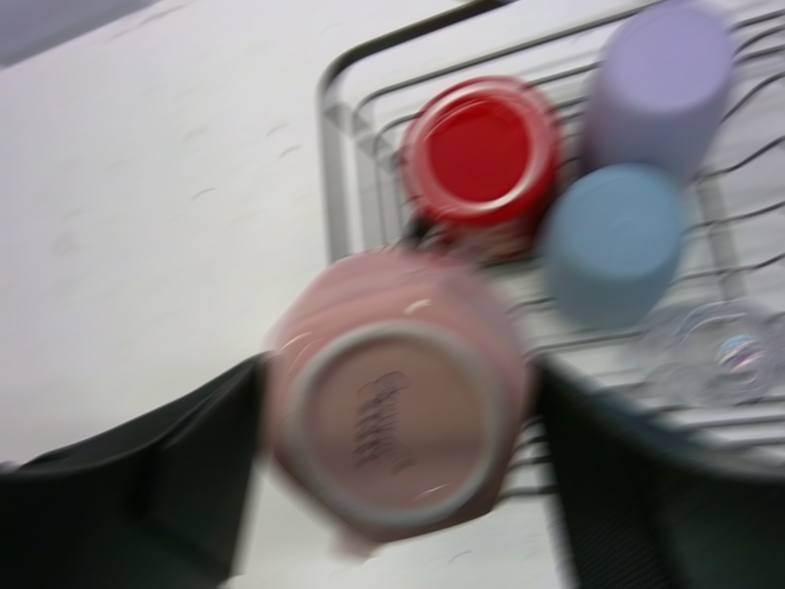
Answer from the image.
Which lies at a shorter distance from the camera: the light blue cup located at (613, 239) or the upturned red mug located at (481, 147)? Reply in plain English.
The light blue cup is closest.
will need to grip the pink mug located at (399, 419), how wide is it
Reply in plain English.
Roughly 6.6 cm.
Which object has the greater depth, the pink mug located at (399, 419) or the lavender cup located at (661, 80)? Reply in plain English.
The more distant is the lavender cup.
